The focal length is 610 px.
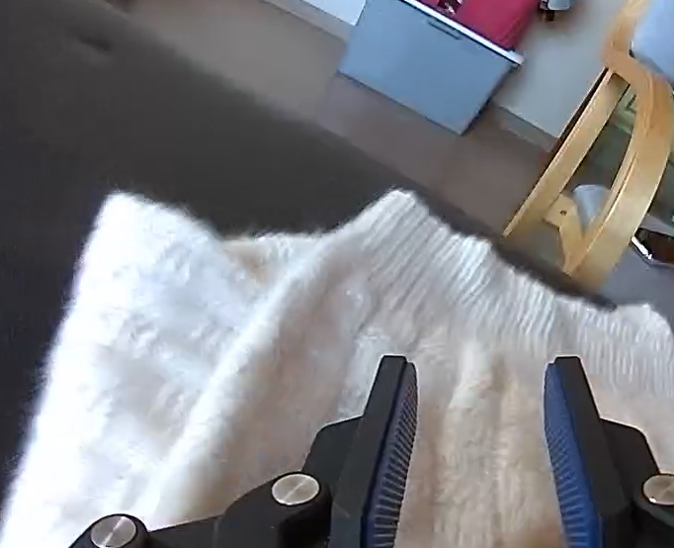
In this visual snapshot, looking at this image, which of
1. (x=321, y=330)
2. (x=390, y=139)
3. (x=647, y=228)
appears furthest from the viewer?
(x=390, y=139)

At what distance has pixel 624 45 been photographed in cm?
76.5

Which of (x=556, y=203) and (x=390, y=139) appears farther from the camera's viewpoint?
(x=390, y=139)

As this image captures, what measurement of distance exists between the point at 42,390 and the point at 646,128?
542mm

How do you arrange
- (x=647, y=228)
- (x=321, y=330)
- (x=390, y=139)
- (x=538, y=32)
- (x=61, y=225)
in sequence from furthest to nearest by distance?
(x=538, y=32) → (x=390, y=139) → (x=647, y=228) → (x=61, y=225) → (x=321, y=330)

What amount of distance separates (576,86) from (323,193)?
90.98 inches

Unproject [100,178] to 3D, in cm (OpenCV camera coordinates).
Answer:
(-10.4, -3.8, 24.8)

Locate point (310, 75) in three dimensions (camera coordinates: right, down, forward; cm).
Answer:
(-10.4, -65.4, 196.4)

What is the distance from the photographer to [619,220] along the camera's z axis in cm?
50.9

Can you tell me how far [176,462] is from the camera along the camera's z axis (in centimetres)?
13.2

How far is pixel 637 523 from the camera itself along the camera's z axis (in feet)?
0.235

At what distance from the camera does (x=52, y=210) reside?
0.222 metres

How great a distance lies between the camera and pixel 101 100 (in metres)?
0.293

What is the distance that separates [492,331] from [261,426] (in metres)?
0.112

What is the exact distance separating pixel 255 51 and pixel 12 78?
174.3cm

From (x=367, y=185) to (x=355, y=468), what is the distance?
26.6 centimetres

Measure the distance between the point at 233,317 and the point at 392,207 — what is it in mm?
107

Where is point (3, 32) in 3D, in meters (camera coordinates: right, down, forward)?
(-0.205, -0.130, 0.299)

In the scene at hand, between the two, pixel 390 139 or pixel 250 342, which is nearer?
pixel 250 342

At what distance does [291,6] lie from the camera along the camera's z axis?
93.32 inches

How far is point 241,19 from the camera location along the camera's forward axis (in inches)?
81.52

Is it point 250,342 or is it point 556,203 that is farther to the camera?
point 556,203

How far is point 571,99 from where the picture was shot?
2.310 meters
